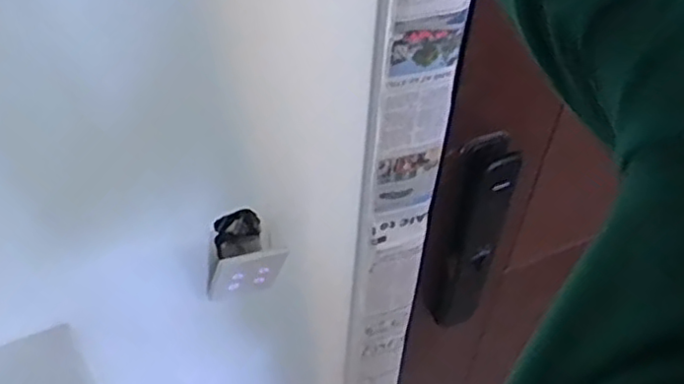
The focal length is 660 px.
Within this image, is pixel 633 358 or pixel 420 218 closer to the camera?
pixel 633 358

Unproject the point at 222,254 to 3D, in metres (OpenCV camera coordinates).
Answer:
(-0.150, 0.078, 0.828)

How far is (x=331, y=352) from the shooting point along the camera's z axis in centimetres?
122.7

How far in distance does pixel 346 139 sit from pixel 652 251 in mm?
705

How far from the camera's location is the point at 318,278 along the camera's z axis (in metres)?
1.060

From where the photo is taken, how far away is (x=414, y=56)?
73.2cm

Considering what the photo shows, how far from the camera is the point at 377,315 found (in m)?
1.068

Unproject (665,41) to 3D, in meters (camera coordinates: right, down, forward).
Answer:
(0.109, -0.051, 0.223)

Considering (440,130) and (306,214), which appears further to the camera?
(306,214)

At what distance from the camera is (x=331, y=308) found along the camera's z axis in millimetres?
1141

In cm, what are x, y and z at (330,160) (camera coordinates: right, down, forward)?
(-1.6, -4.5, 93.7)

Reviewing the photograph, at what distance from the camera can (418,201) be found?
0.923 meters

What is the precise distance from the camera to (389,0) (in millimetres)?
674

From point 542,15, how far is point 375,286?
2.468 feet

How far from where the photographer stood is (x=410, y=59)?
2.405 ft

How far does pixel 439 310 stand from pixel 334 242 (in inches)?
10.96

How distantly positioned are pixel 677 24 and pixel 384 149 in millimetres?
596

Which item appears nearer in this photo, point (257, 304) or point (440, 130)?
point (440, 130)

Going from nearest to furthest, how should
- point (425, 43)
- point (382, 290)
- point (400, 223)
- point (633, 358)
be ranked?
1. point (633, 358)
2. point (425, 43)
3. point (400, 223)
4. point (382, 290)

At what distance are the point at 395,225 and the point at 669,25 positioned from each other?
71.6 cm

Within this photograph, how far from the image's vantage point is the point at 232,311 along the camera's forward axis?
39.06 inches

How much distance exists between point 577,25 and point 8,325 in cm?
67.2

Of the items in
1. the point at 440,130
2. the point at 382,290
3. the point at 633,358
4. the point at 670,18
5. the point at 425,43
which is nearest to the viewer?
the point at 670,18
